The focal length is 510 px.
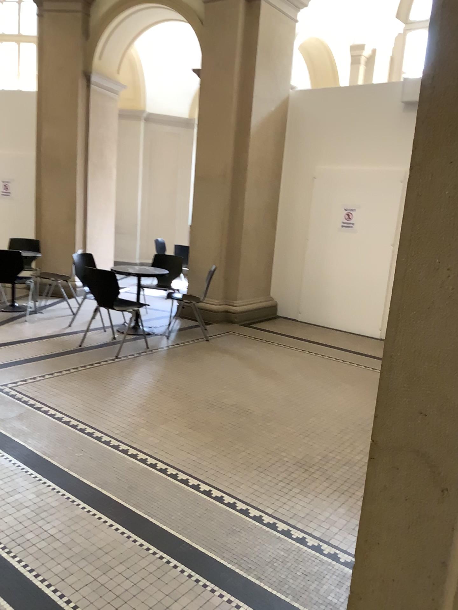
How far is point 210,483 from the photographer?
273 cm

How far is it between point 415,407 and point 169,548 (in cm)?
164

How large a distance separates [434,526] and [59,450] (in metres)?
2.48

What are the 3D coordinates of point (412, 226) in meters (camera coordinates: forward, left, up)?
(0.93, -0.33, 0.14)

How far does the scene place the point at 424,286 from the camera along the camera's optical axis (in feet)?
3.00

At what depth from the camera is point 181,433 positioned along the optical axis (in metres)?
3.31

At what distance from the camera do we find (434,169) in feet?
2.91

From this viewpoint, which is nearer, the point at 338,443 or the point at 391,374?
the point at 391,374

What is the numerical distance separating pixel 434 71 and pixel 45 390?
3616 mm

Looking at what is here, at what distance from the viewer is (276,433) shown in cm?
342

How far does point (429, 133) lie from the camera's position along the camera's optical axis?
884 millimetres

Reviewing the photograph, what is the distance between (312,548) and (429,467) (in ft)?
5.06

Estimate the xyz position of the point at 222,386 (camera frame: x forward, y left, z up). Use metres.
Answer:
(4.26, 0.07, -0.70)

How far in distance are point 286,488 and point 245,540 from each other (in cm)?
52

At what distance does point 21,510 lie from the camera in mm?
2383

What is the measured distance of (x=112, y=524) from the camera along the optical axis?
233 cm

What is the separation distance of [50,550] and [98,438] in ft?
3.42

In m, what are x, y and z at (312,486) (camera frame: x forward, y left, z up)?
(2.79, -0.45, -1.00)

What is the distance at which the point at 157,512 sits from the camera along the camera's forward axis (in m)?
2.44
